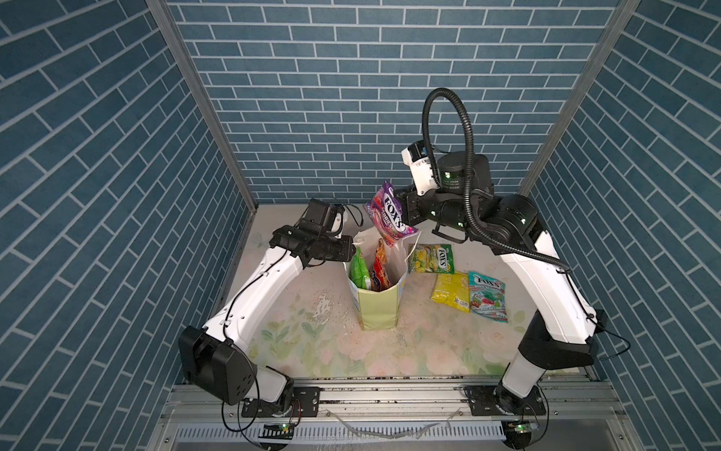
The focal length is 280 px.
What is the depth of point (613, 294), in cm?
77.3
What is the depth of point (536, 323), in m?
0.508
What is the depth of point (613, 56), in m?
0.779
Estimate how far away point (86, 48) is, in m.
0.539
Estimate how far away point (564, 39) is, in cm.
77.7
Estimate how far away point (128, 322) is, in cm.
63.2
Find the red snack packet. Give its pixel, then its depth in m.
(378, 278), 0.854 m
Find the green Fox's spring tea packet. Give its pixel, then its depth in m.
(431, 258), 1.011 m
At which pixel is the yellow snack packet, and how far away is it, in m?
(453, 289), 0.943 m
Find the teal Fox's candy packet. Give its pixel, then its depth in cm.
(488, 295), 90.8 cm
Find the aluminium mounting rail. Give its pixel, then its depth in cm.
(358, 417), 73.6 cm
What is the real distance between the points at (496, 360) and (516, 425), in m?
0.160
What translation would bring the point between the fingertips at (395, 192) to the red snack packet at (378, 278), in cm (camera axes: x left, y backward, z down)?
3.3, -25.3, 23.1
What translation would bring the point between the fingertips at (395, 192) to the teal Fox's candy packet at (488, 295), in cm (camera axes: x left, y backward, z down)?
-32.8, -30.7, 29.6
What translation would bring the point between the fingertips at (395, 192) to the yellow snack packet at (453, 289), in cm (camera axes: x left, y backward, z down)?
-22.4, -34.2, 28.4
